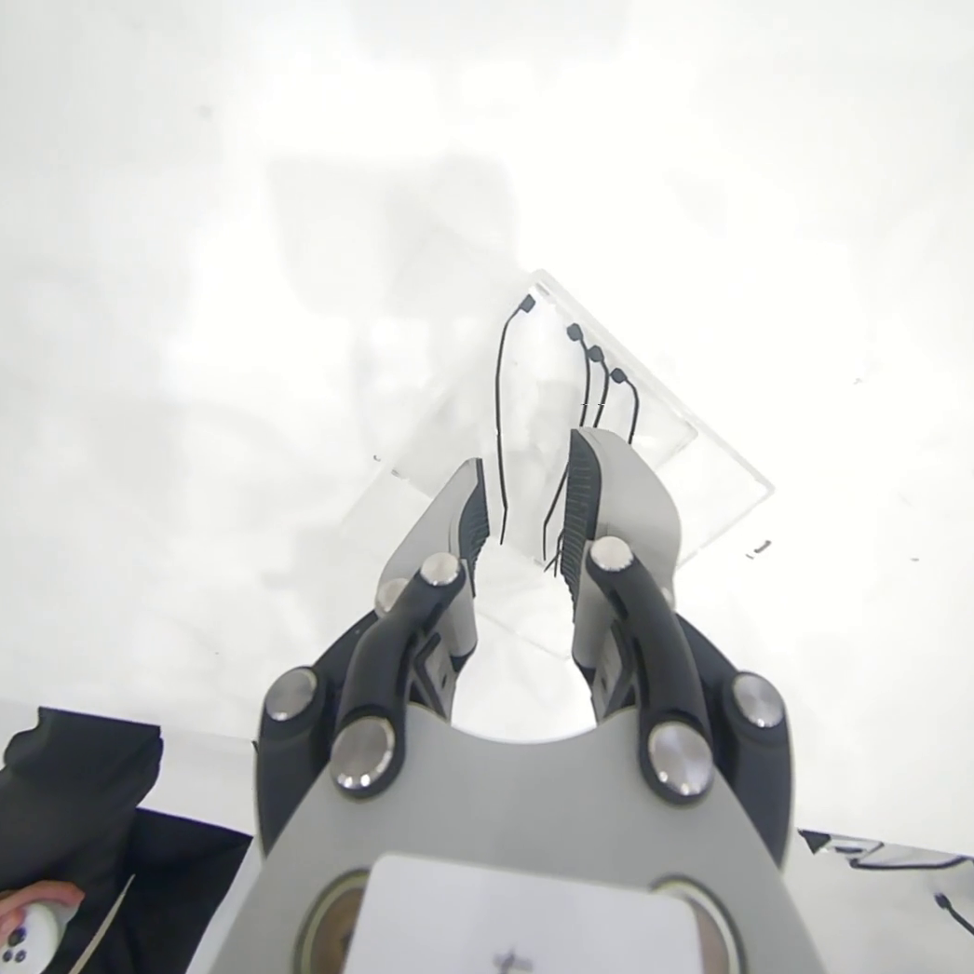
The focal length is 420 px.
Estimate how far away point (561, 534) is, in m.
0.173
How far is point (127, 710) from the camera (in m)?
0.208
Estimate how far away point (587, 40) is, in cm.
10.5
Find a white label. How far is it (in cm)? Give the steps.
Position in the image: (434, 920)
Endpoints: (358, 918), (694, 918)
Size in the image = 694 - 358 = 336 px
Actual size ≈ 3.4 cm
Distance = focal length × actual size / size in the image = 420 × 3.4 / 336 = 4.2 cm
